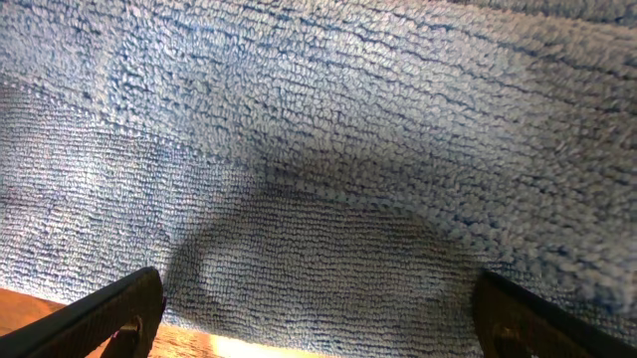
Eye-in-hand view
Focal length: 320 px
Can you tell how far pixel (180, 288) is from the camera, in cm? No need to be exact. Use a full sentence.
Measured from the camera, pixel (180, 288) is 11 centimeters away.
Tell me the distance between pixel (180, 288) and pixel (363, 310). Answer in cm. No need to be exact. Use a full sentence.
The distance from pixel (180, 288) to pixel (363, 310) is 6 centimeters.
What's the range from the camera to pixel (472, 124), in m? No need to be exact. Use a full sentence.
The distance between the lens and pixel (472, 124) is 0.09 meters.
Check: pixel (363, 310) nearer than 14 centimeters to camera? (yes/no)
yes
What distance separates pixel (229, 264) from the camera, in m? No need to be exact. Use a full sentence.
The camera sees pixel (229, 264) at a depth of 0.10 meters.
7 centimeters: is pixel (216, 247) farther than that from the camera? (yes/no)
yes
